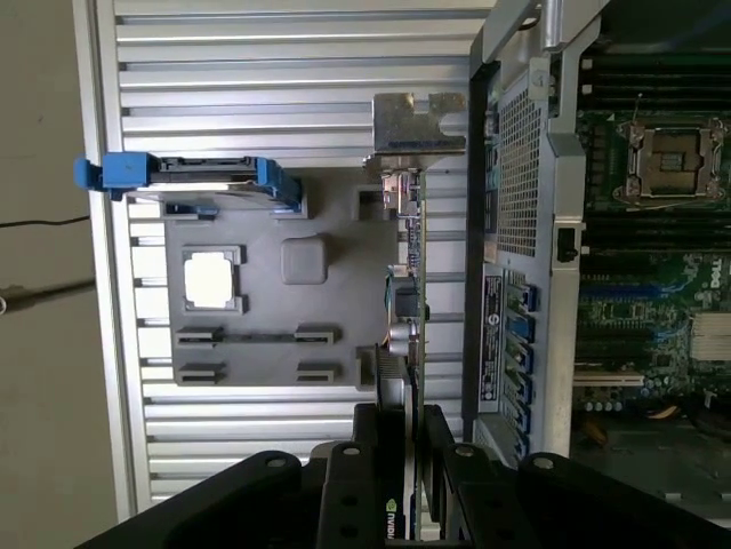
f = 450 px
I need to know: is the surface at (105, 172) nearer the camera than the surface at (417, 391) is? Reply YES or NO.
NO
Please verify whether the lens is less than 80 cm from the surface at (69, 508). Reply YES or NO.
NO
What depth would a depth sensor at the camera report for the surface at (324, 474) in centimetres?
11.6 cm.
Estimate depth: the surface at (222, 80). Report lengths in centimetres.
Depth: 40.8 cm.
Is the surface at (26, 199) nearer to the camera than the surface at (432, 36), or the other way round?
The surface at (432, 36) is nearer the lens.
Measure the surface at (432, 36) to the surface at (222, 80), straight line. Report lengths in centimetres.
Somewhere around 19.4 cm.
